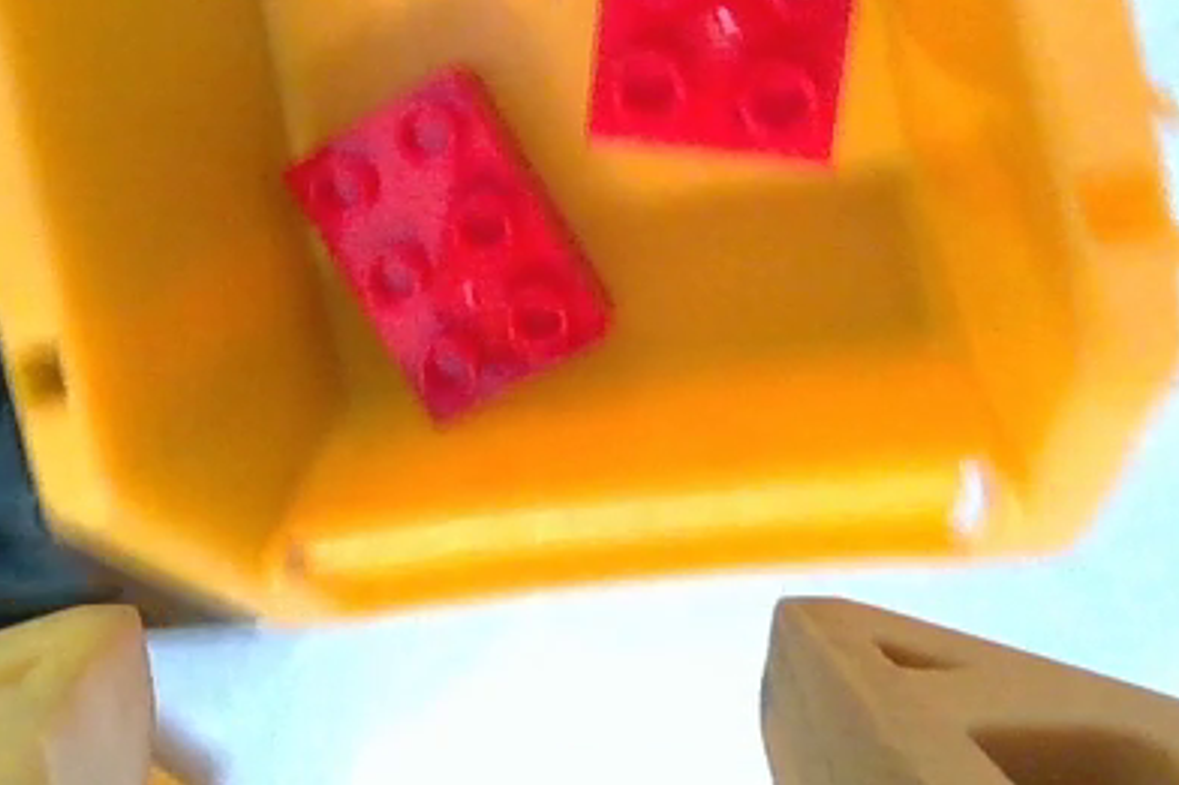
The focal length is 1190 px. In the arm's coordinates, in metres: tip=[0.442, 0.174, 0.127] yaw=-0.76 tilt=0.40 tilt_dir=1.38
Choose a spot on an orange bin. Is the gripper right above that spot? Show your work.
Orange bin: at (58, 100)
Where the gripper would land: (590, 352)
Error right in the picture ≈ -0.058 m
Error up in the picture ≈ 0.043 m
Picture right, in the arm's axes = (cos(yaw), sin(yaw)) = (cos(-0.76), sin(-0.76)) = (0.725, -0.689)
Picture up, in the arm's axes = (-sin(yaw), cos(yaw)) = (0.689, 0.725)
Move = error right · picture right + error up · picture up = -0.058 · (0.725, -0.689) + 0.043 · (0.689, 0.725) = (-0.012, 0.071) m
Target = tip + move = (0.442, 0.174) + (-0.012, 0.071) = (0.430, 0.245) m
Length of the move = √((-0.012)² + 0.071²) = 0.072 m
Lined up (within 0.02 m)? 0.072 ≥ 0.02, so no
